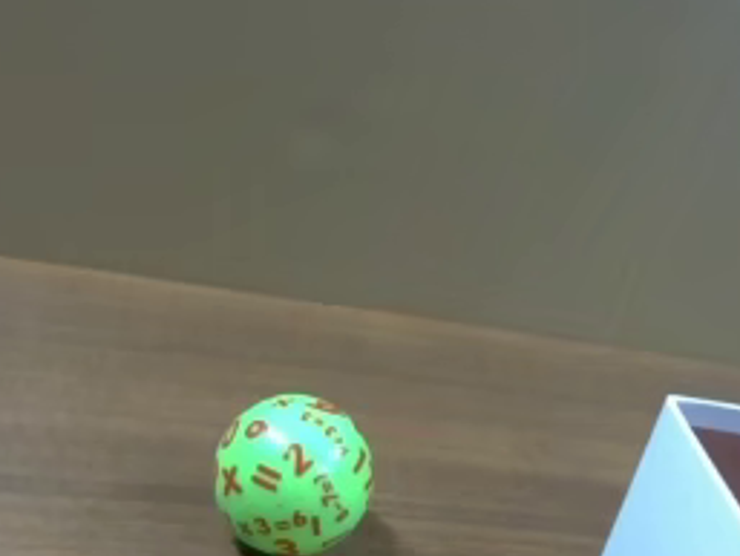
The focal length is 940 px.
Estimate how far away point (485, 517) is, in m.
0.442
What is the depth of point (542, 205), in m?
0.597
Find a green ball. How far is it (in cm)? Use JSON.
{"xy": [295, 462], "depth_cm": 35.2}
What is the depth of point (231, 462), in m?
0.361
